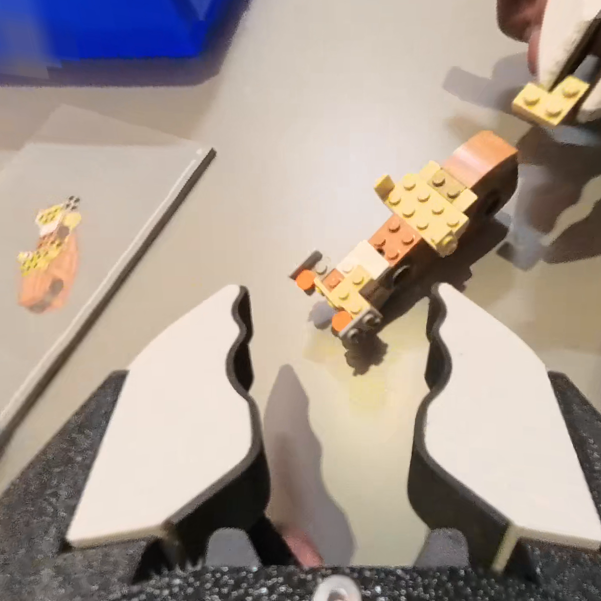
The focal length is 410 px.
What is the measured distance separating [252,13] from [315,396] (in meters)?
0.280

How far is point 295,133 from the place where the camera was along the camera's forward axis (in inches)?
9.74

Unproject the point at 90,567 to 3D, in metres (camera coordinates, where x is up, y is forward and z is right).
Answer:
(-0.037, 0.058, -0.028)

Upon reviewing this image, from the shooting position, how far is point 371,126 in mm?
236

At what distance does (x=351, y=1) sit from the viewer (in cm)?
28.9

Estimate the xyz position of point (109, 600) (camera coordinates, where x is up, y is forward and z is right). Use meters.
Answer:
(-0.038, 0.053, -0.024)

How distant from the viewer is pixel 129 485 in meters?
0.068

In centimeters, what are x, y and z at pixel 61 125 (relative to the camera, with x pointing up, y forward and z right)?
(11.2, 29.4, -15.1)

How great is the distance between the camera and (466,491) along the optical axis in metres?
0.061

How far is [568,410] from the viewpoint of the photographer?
0.074m

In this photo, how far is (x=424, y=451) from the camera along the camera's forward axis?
2.71 inches

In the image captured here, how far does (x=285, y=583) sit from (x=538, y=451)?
0.048 meters

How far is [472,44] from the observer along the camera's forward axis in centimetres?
24.6

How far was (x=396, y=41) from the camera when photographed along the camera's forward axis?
10.30 inches

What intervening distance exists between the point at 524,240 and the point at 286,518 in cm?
15.9
